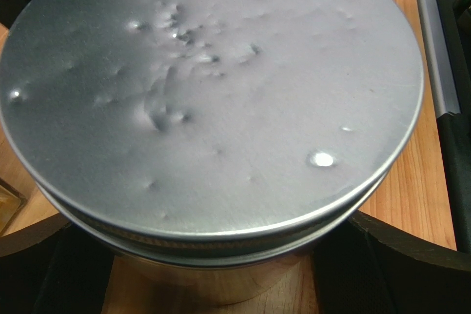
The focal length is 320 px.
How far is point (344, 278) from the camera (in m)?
0.086
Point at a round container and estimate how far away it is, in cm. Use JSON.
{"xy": [210, 96], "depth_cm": 5.9}
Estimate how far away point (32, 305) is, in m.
0.063
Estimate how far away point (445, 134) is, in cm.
17.0
